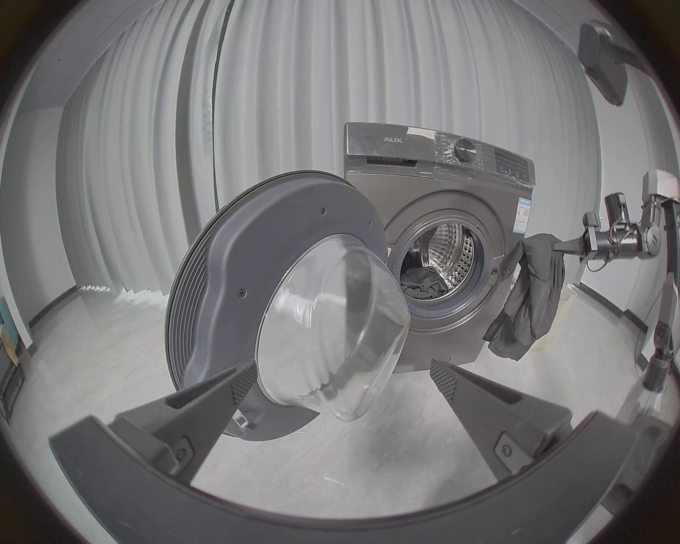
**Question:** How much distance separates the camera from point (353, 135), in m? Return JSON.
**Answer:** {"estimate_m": 0.360}

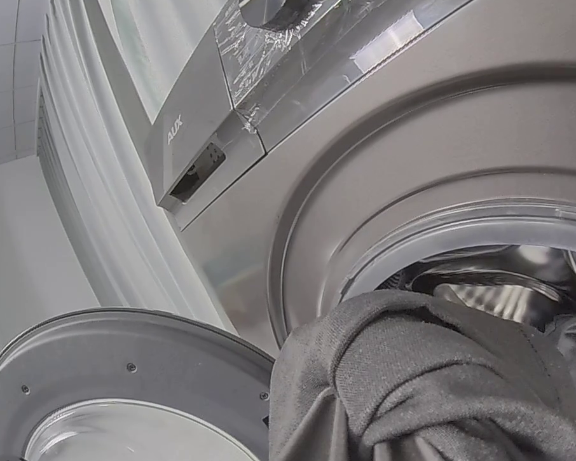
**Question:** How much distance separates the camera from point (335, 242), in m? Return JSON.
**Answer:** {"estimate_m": 0.249}

